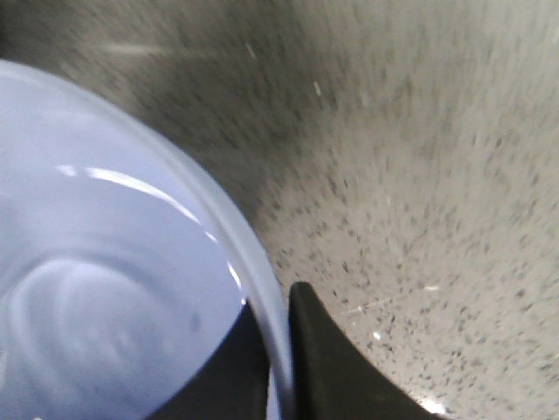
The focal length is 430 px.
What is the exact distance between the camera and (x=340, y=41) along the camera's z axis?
180mm

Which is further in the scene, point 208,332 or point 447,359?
point 447,359

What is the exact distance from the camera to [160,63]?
188 millimetres

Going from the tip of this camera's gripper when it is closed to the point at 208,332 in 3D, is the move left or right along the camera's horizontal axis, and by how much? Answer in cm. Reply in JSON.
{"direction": "left", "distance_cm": 2.6}

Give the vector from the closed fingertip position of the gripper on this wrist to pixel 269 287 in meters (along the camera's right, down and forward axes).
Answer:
(-0.005, -0.002, 0.029)

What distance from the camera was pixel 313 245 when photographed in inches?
7.24

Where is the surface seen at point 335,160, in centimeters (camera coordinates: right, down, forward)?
(2.3, -1.7, 18.2)

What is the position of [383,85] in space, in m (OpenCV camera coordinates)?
(0.042, -0.048, 0.179)

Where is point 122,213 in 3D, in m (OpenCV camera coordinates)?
(-0.053, 0.004, 0.143)

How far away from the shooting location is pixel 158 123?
0.189 meters

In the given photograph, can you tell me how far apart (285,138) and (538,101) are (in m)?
0.102

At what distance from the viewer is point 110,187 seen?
0.140 metres

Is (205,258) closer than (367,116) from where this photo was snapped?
Yes

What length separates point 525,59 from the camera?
0.172 metres

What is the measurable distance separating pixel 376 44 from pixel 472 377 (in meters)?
0.143

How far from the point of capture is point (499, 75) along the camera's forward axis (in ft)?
0.569

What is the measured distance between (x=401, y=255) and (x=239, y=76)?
0.103 meters

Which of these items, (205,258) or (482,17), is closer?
(205,258)

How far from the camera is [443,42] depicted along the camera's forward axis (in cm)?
17.5

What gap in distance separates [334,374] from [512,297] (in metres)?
0.134

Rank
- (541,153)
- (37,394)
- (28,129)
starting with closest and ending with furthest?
(28,129)
(37,394)
(541,153)

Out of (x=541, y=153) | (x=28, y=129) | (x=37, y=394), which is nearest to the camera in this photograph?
(x=28, y=129)

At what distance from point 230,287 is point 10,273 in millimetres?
78

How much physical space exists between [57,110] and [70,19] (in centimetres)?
9.3

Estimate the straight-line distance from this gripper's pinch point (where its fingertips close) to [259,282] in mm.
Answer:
25

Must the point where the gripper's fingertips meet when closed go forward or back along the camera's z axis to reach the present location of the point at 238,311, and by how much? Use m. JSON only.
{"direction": "forward", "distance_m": 0.024}

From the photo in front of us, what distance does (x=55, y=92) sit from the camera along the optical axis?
0.117m
